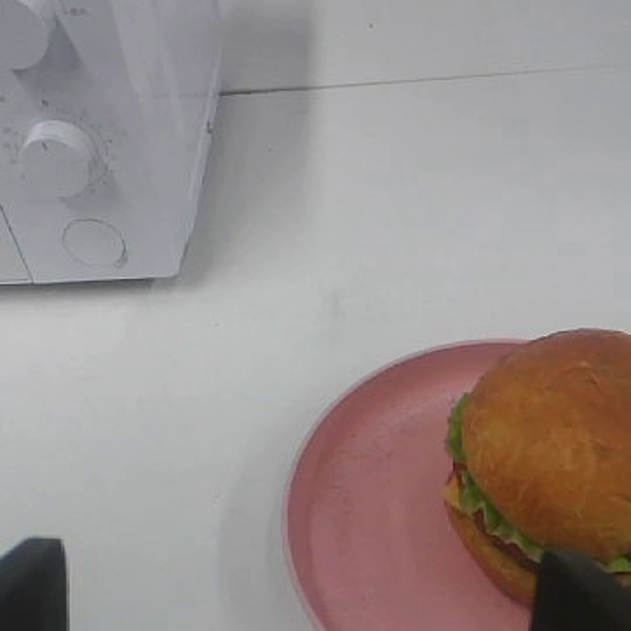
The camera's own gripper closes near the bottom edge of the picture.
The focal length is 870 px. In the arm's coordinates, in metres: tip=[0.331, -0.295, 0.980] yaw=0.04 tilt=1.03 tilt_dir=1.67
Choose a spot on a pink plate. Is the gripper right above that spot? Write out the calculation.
Pink plate: pixel (379, 565)
Spot straight below the gripper: below the image
Offset right in the image ≈ 0.015 m
Offset up in the image ≈ 0.128 m
Image right, in the arm's axes = (cos(yaw), sin(yaw)) = (cos(0.04), sin(0.04)) = (0.999, 0.040)
Image up, in the arm's axes = (-sin(yaw), cos(yaw)) = (-0.040, 0.999)
Move = offset right × image right + offset up × image up = 0.015 × (0.999, 0.040) + 0.128 × (-0.040, 0.999) = (0.010, 0.128) m
Target = tip + move = (0.331, -0.295) + (0.010, 0.128) = (0.341, -0.167) m
Length of the move = √(0.010² + 0.128²) = 0.128 m
Lined up (within 0.02 m)? 0.128 ≥ 0.02, so no
